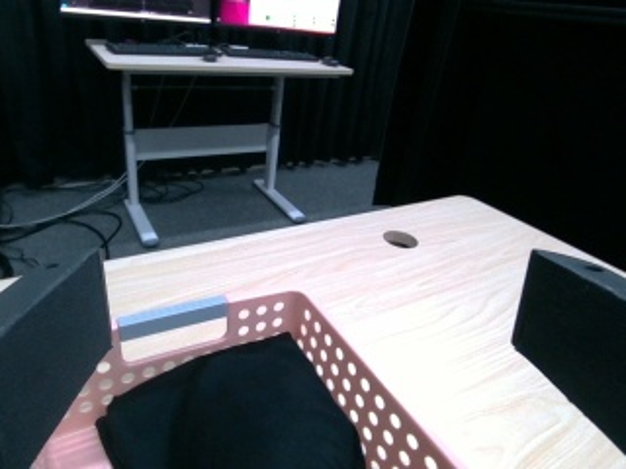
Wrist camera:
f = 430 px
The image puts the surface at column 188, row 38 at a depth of 73 in.
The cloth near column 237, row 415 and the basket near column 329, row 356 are 3 in apart.
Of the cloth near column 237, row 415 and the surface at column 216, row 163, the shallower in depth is the cloth near column 237, row 415.
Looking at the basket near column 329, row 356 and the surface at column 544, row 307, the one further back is the basket near column 329, row 356.
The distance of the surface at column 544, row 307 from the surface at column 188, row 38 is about 81 in.
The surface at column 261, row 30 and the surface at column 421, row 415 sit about 78 in from each other.
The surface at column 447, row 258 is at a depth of 23 in.
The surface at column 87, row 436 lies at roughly 11 in from the camera.
